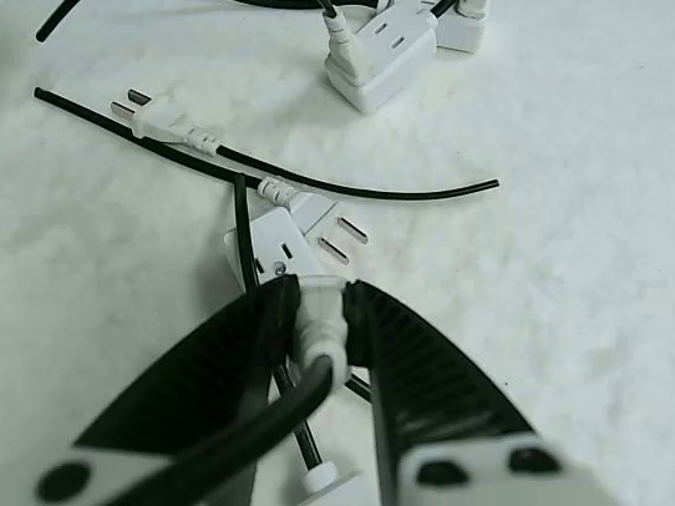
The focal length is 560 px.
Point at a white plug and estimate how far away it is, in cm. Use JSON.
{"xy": [315, 334], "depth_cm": 12.0}
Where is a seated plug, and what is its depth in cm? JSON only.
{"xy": [339, 33], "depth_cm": 23.0}
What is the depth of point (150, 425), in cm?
8.4
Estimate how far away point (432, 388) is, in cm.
9.5
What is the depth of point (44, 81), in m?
0.279
